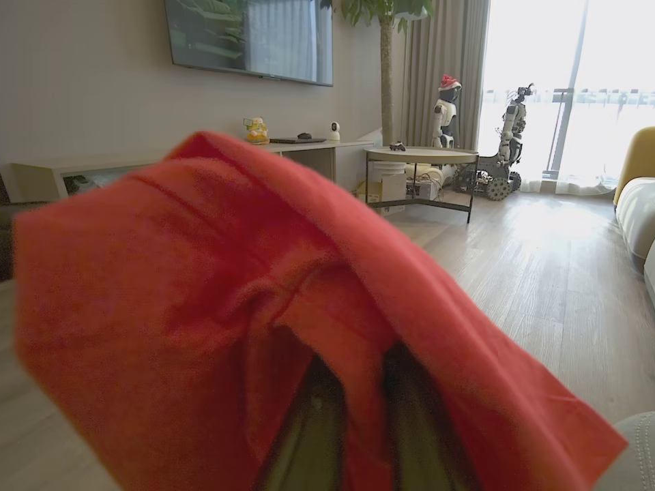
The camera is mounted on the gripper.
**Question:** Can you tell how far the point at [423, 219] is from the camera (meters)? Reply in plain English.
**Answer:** From the viewpoint of this photo, the point at [423, 219] is 2.36 meters away.

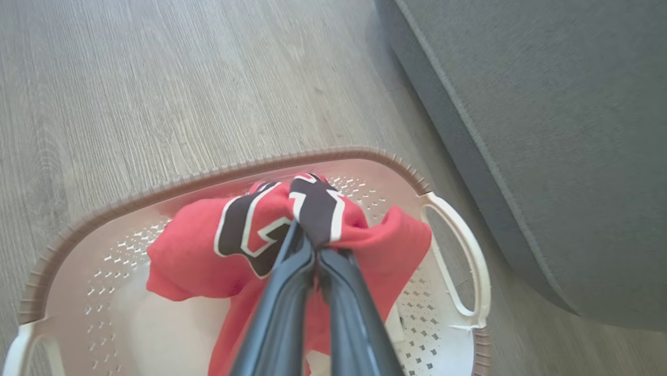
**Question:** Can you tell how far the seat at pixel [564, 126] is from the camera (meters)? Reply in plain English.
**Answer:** From the viewpoint of this photo, the seat at pixel [564, 126] is 0.24 meters away.

